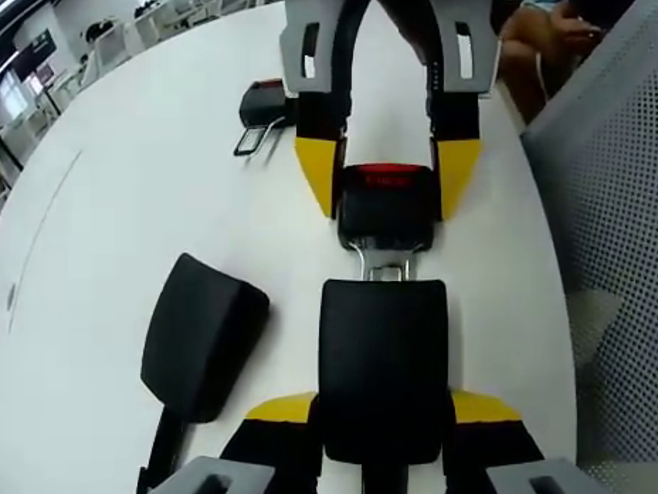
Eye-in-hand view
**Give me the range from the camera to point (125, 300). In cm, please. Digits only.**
17.9

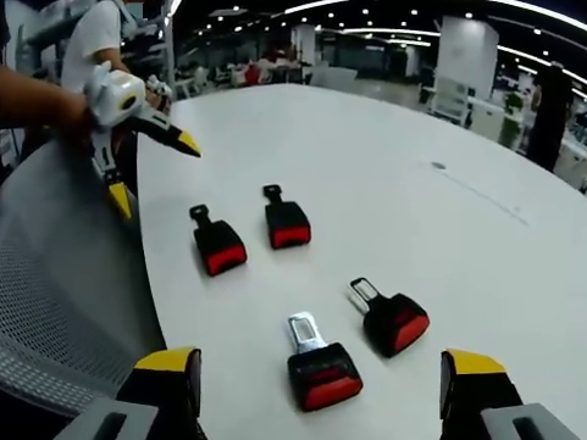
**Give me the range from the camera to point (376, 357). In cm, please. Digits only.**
20.6

